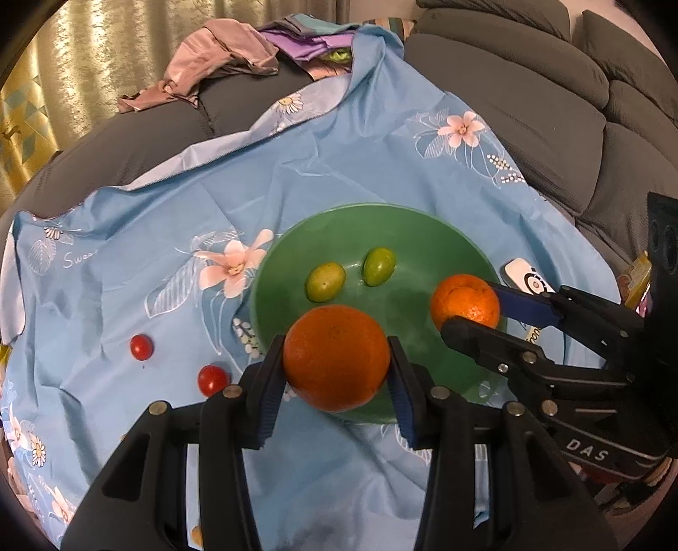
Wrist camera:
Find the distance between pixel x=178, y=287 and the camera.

25.7 centimeters

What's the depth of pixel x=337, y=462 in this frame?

15.5 centimeters

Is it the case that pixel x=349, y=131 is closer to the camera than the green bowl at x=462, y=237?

No

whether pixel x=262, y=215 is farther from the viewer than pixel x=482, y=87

No

